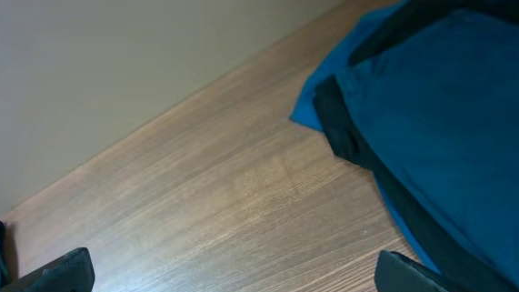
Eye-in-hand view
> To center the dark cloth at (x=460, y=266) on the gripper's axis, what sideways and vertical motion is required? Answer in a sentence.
Adjust 25.9 centimetres to the right and 19.2 centimetres down.
